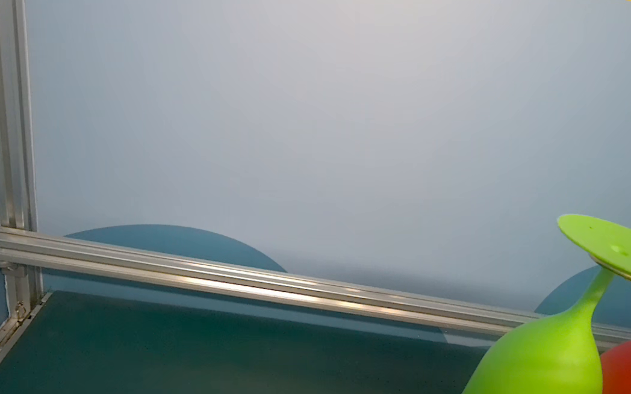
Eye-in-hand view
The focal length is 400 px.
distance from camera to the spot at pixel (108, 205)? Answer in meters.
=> 0.513
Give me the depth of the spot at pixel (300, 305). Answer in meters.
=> 0.534
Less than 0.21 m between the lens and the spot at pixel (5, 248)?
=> No
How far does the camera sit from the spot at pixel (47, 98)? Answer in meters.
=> 0.460
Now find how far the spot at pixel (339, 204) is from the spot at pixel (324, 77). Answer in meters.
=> 0.155
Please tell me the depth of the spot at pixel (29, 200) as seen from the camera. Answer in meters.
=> 0.485
